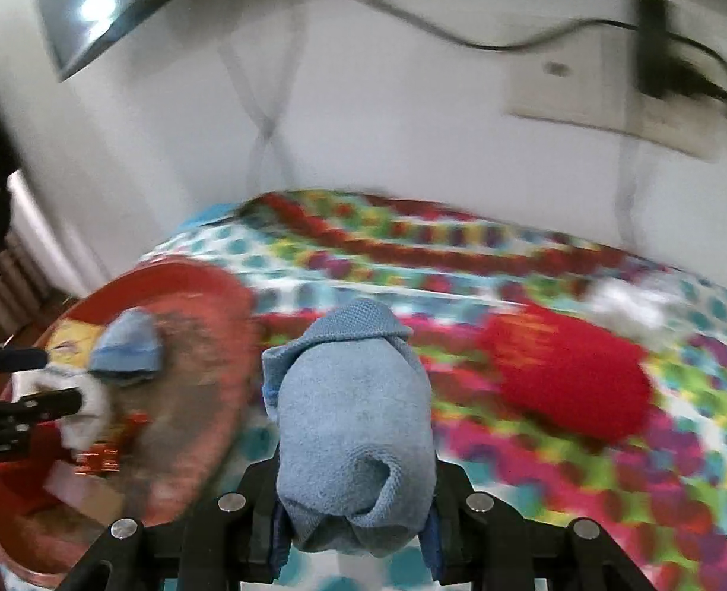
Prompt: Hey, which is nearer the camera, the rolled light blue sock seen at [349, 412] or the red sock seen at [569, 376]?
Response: the rolled light blue sock

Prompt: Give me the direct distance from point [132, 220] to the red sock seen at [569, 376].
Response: 81.7 cm

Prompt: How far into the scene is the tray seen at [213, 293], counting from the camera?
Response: 32.6 cm

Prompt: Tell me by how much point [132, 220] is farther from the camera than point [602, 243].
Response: 39.2 cm

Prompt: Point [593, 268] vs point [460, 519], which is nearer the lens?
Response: point [460, 519]

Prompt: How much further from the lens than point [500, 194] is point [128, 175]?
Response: 25.7 cm

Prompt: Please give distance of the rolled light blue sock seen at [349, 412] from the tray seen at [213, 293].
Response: 28.2 cm

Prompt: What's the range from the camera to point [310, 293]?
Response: 29.9 cm

